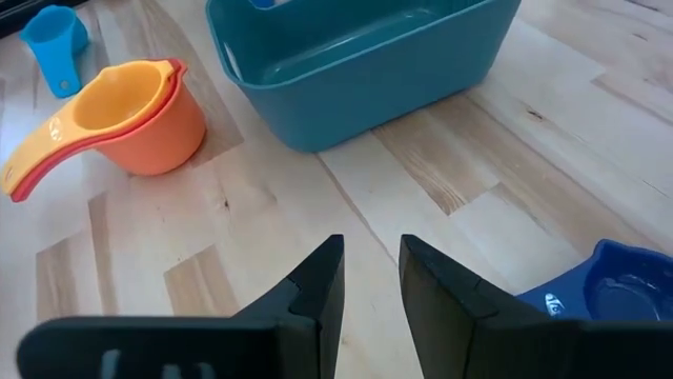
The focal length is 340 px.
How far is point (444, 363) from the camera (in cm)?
7.1
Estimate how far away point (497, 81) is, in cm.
26.7
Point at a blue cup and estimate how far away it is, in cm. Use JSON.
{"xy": [55, 35], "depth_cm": 39.1}
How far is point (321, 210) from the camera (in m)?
0.231
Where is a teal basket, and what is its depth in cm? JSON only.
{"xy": [338, 63], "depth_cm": 18.4}
